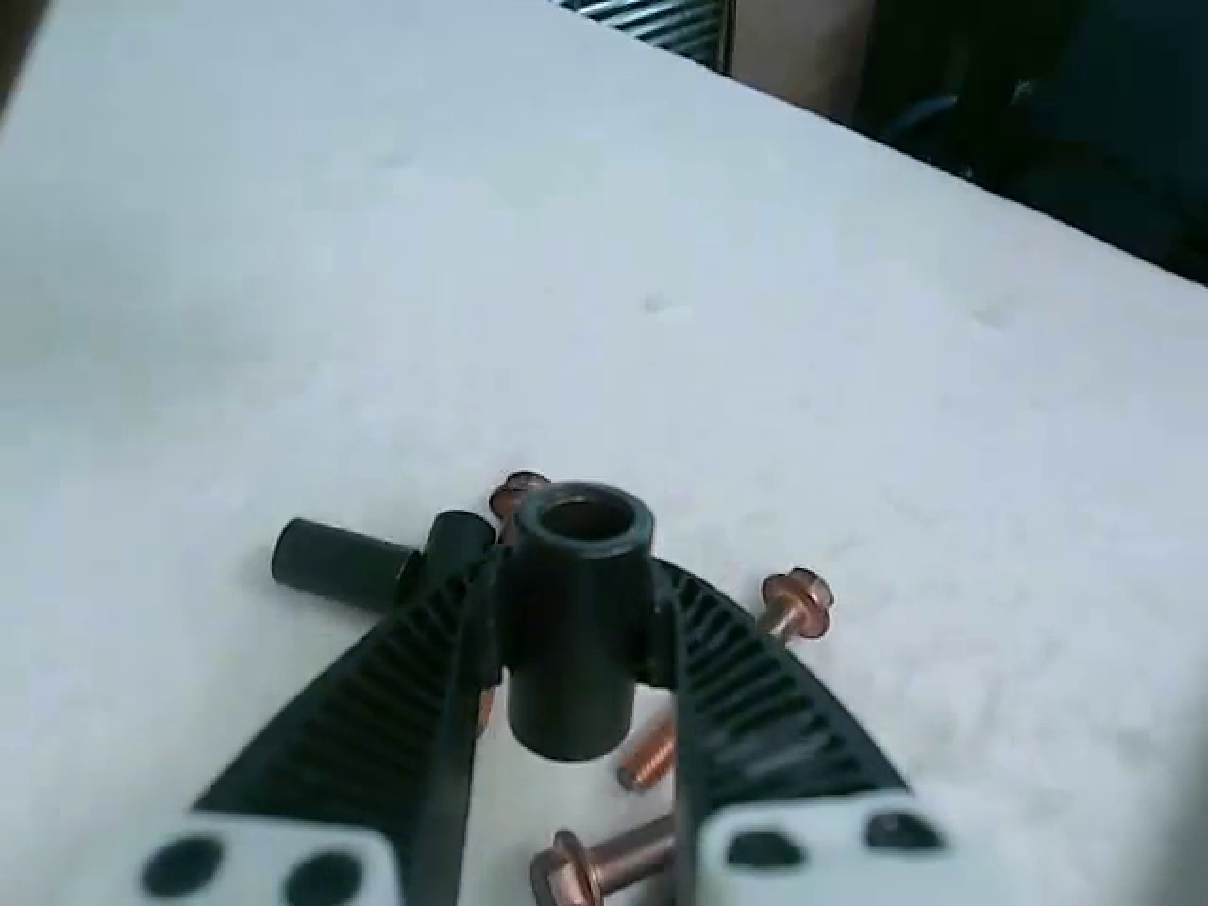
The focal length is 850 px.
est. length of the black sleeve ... 0.044 meters.
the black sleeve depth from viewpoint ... 0.124 meters.
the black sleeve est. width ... 0.024 meters.
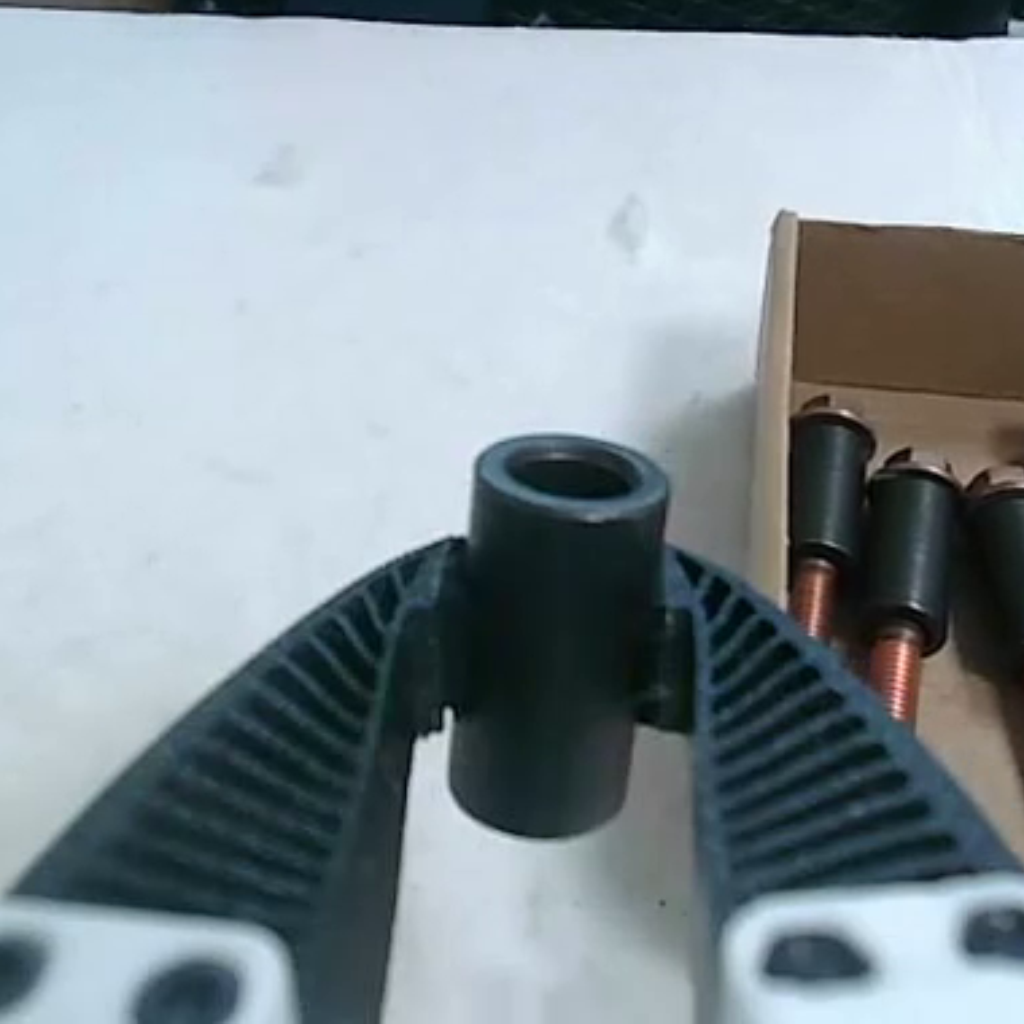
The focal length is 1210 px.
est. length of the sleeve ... 0.043 meters.
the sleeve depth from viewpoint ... 0.123 meters.
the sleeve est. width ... 0.021 meters.
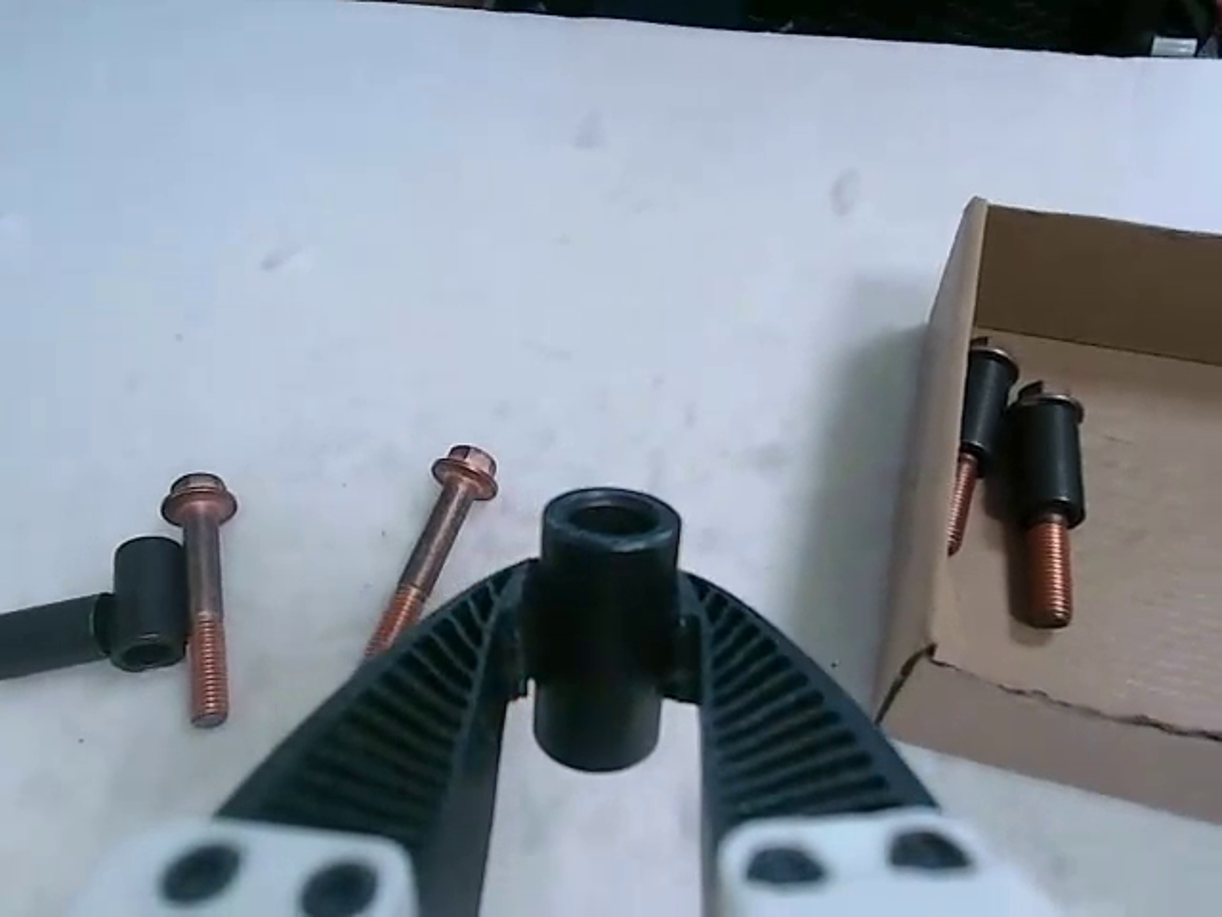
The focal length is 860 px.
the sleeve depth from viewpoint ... 0.115 meters.
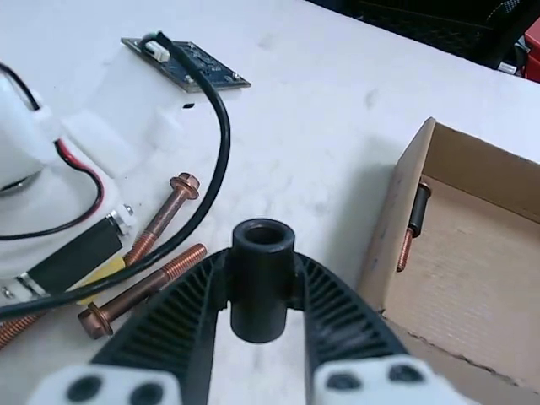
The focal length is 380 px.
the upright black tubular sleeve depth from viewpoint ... 0.119 meters.
